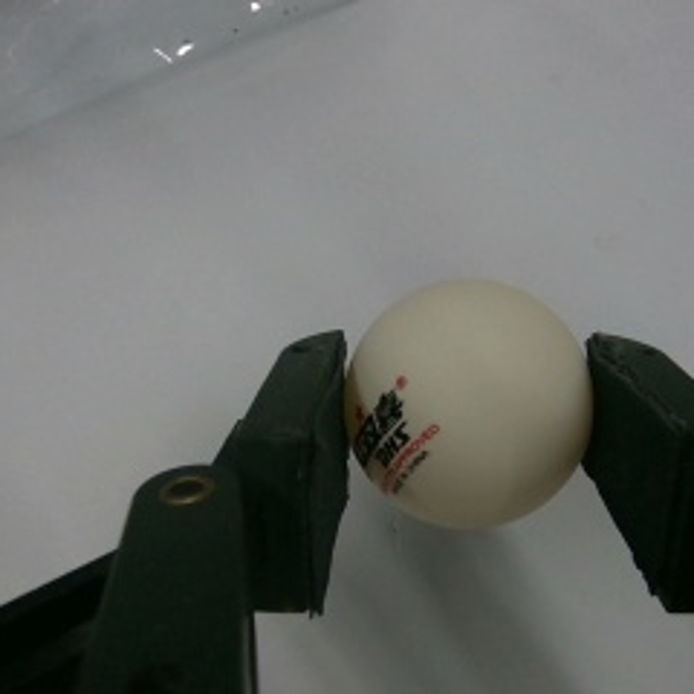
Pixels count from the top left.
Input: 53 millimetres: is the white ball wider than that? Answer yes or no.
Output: no
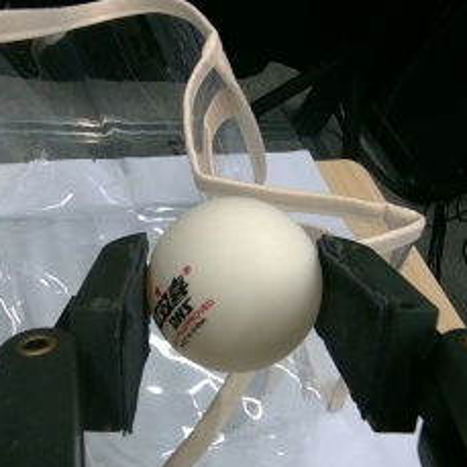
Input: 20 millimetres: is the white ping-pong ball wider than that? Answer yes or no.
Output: yes
